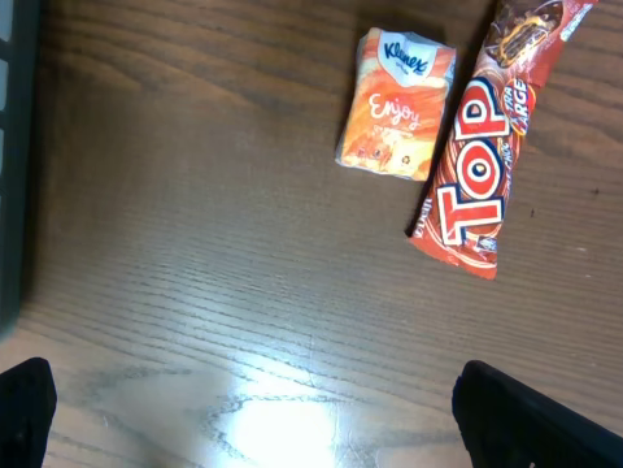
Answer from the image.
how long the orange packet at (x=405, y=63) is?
7.6 cm

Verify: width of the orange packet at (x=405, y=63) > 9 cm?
no

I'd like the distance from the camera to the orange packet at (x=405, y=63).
22.4 cm

